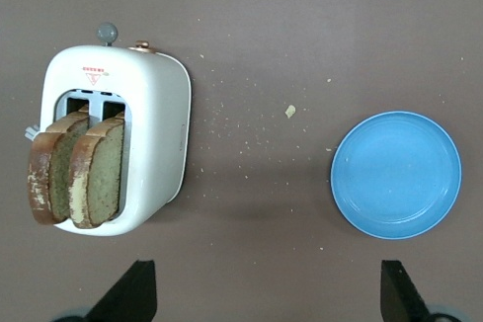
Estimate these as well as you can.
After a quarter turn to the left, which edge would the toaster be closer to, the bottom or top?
bottom

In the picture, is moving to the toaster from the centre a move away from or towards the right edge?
away from

